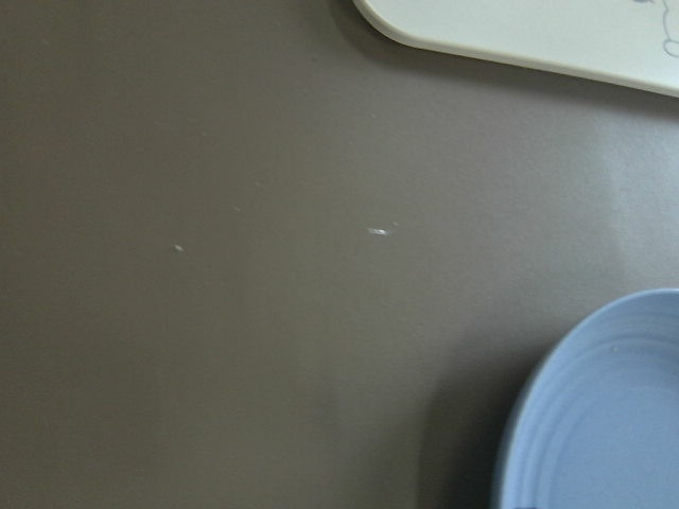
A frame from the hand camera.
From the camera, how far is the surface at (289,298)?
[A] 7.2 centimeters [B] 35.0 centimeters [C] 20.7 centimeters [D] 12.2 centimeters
[C]
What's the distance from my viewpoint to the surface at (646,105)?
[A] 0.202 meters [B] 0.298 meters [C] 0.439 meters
[B]
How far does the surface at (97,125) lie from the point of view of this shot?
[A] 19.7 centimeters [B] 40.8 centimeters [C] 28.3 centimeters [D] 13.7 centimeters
[A]
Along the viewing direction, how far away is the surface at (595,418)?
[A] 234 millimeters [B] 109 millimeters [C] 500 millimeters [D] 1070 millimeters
[A]
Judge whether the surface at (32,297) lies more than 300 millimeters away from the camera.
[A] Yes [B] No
[B]
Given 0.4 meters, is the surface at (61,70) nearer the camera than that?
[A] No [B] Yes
[B]
